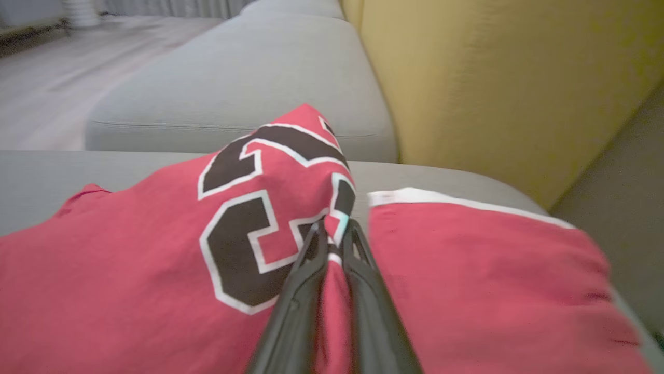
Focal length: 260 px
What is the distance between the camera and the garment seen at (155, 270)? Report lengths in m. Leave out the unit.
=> 0.092
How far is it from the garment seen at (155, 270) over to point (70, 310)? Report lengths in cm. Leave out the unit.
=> 4.4
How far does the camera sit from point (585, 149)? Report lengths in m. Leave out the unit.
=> 0.374
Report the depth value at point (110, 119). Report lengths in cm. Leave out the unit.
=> 39.2
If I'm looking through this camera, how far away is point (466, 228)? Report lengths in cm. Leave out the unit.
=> 15.9
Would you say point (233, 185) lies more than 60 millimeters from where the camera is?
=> yes
